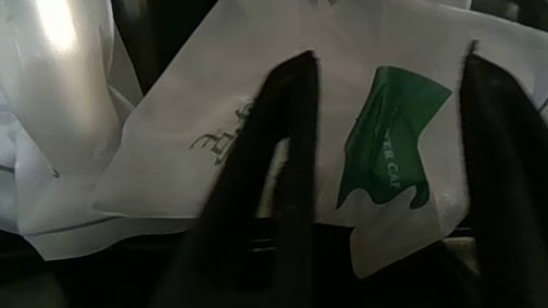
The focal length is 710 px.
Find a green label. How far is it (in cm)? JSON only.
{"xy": [406, 97], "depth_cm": 14.5}
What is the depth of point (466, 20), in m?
0.15
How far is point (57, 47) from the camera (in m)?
0.14
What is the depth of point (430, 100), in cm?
14.7
